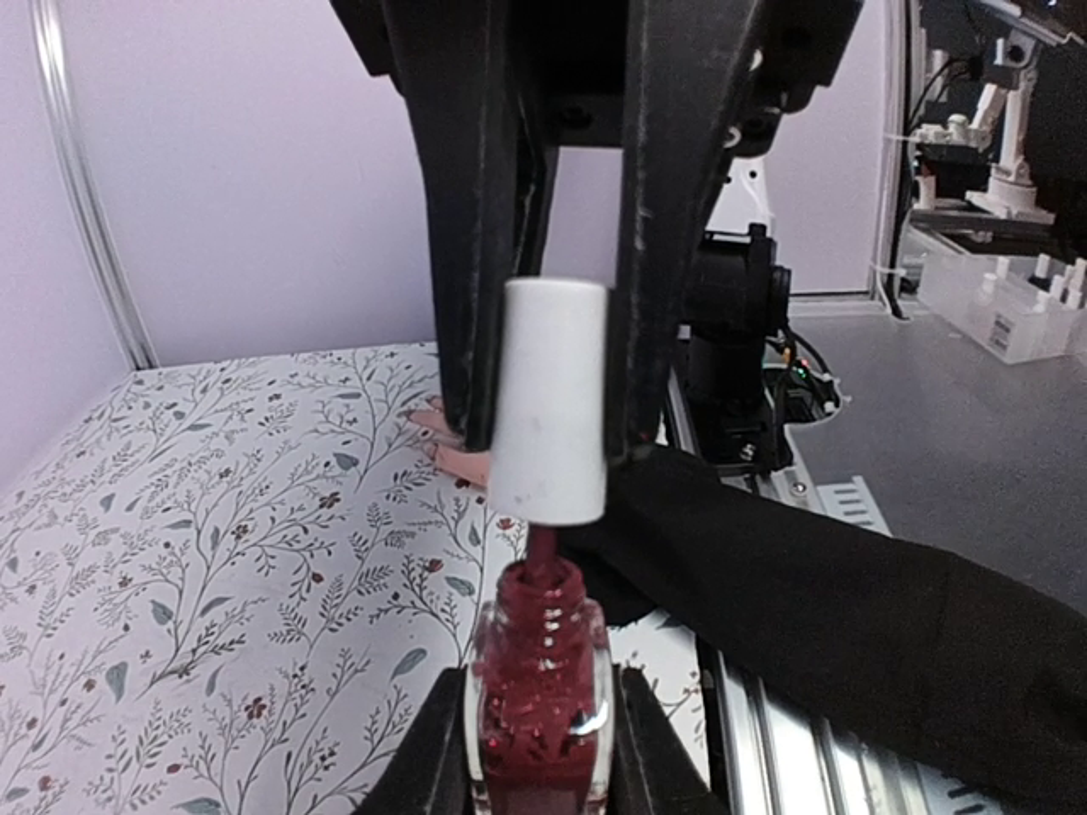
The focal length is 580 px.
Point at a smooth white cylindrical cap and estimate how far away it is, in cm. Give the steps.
Position in the image: (549, 466)
Edge pixels: (547, 523), (549, 279)
Span in the image = √((549 − 547)² + (523 − 279)²) = 244 px
True span ≈ 3.0 cm
Depth = focal length × true span ÷ span in the image = 580 × 3.0 ÷ 244 = 7.1 cm
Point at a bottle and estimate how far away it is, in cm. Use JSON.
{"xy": [537, 695], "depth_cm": 7.0}
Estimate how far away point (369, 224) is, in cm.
62.7
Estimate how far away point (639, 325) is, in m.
0.07
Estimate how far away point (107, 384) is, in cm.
67.3
